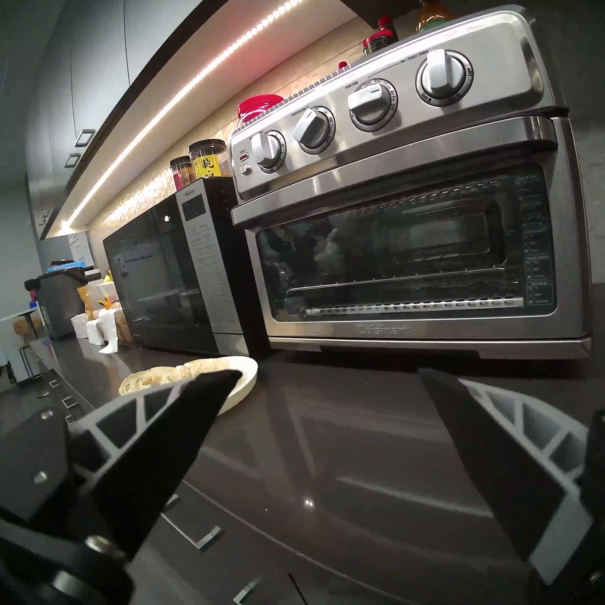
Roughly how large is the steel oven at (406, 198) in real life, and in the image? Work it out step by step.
Actual span: about 30.5 cm
Edge pixels: (390, 46), (423, 349)
Apparent span = sqrt((423 - 390)^2 + (349 - 46)^2) = 305 px
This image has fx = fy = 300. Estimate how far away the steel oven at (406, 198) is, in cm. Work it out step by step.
Depth = focal length * actual span / apparent span = 300 * 30.5 / 305 = 30.0 cm
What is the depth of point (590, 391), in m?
0.235
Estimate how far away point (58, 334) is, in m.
1.240
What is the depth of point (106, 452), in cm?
5.9
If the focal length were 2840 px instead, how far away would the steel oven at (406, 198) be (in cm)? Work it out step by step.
Depth = focal length * actual span / apparent span = 2840 * 30.5 / 305 = 284.0 cm
